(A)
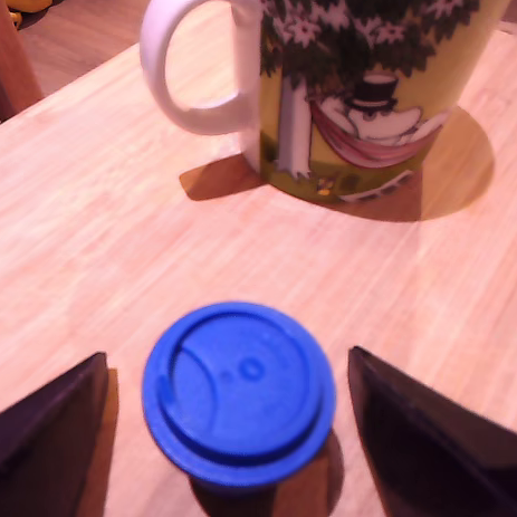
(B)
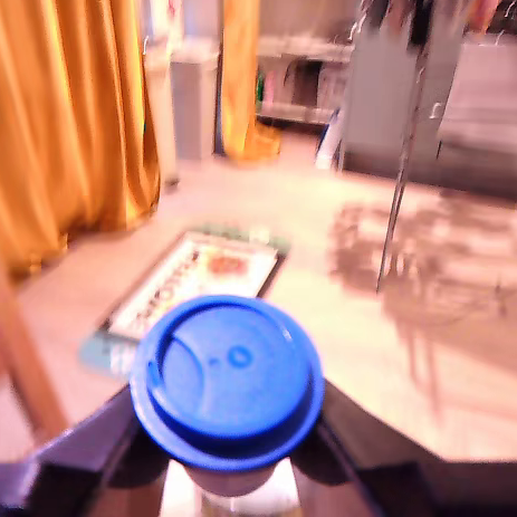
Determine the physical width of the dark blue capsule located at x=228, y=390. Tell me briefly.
That'd be about 3.5 cm.
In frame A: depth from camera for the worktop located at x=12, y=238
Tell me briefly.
About 16.6 cm from the camera.
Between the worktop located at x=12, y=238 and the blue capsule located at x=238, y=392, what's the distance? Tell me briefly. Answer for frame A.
About 10.5 cm, straight-line.
